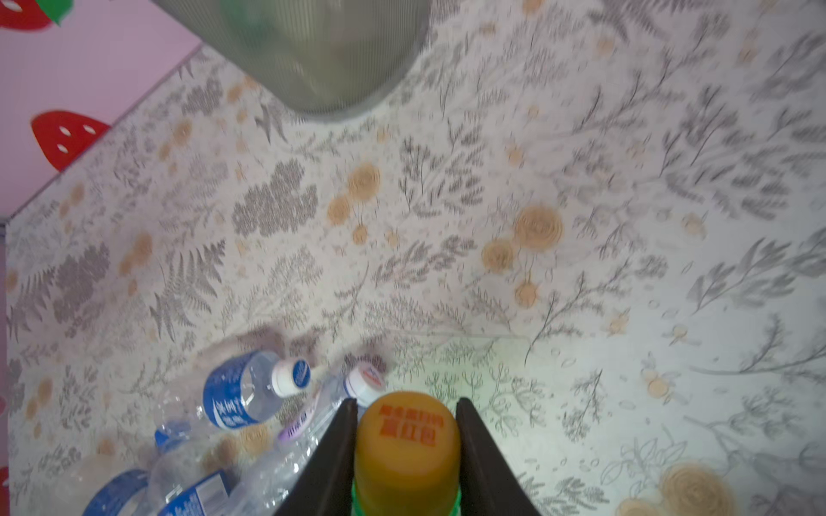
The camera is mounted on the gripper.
camera range to the white cap @ column 291, row 370:
0.268 m.
the blue label @ column 225, row 409 distance to camera:
0.263 m.
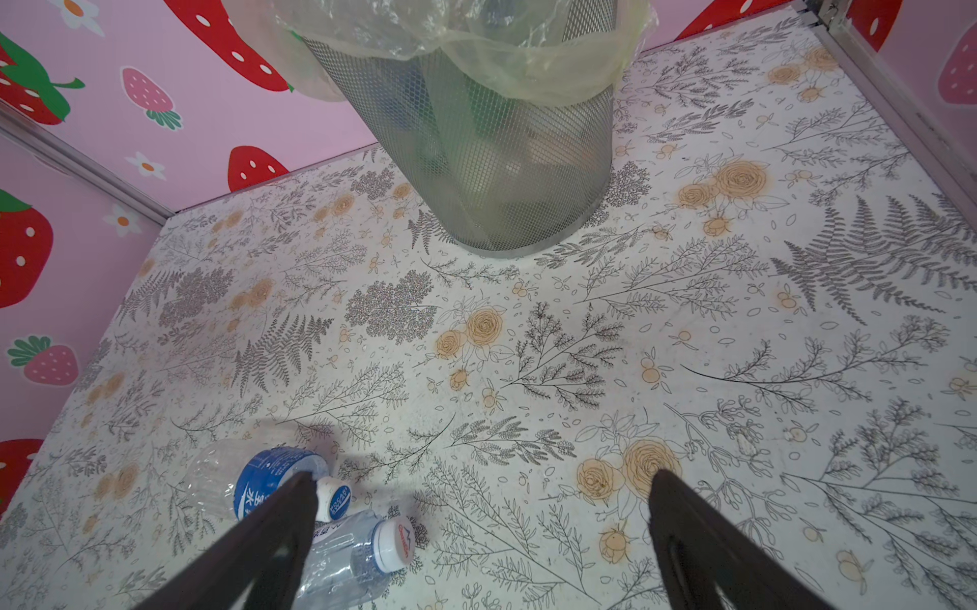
camera range to the blue label @ column 259, row 479:
0.292 m.
the white cap @ column 395, row 532 distance to camera:
0.256 m.
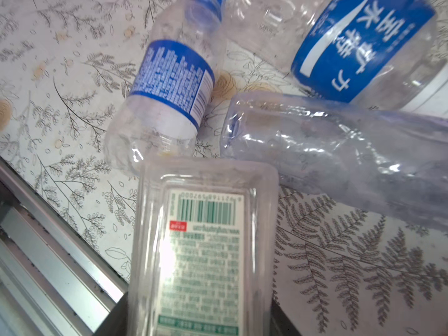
camera range to the white cap:
0.117 m.
the blue label @ column 176, row 77 distance to camera:
0.140 m.
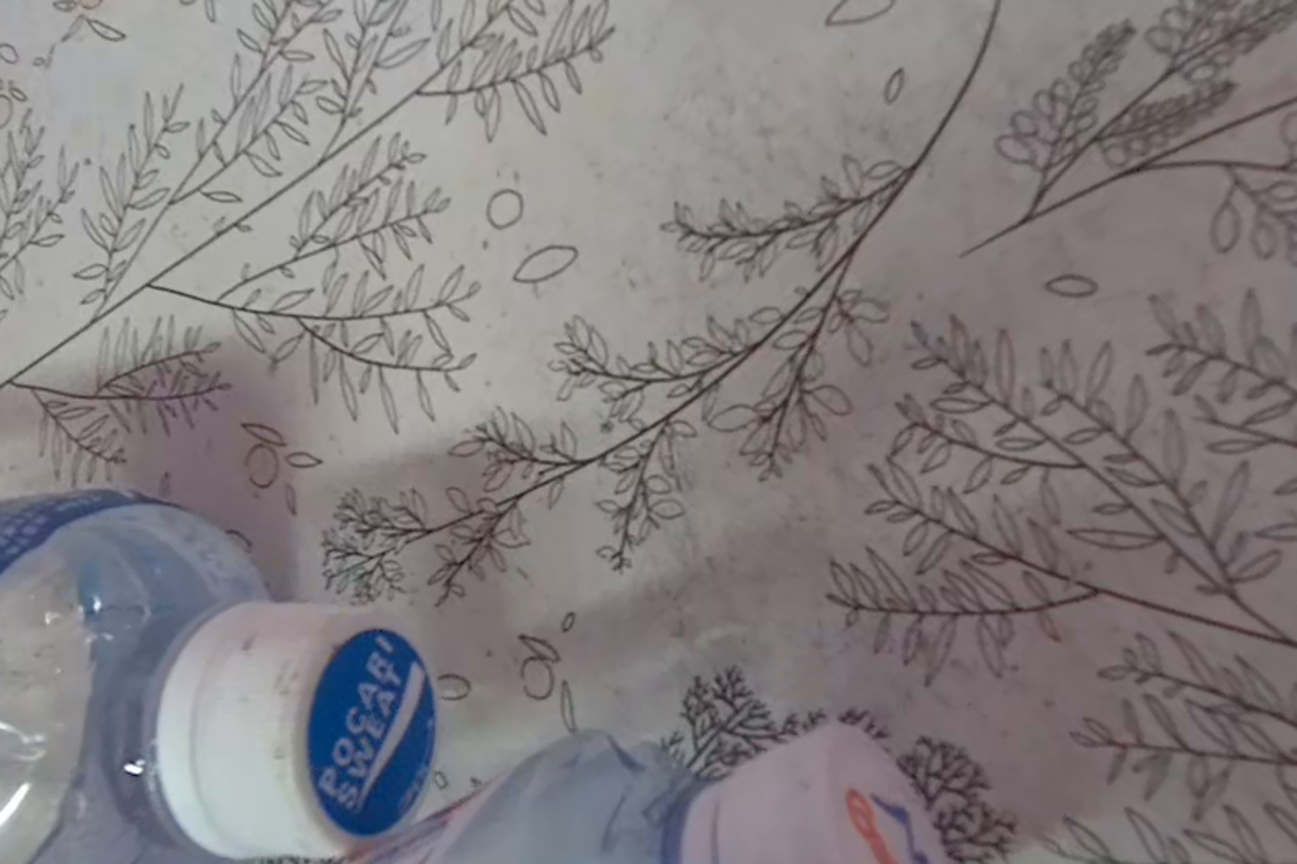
camera range to the white cap @ column 302, row 693:
0.131 m.
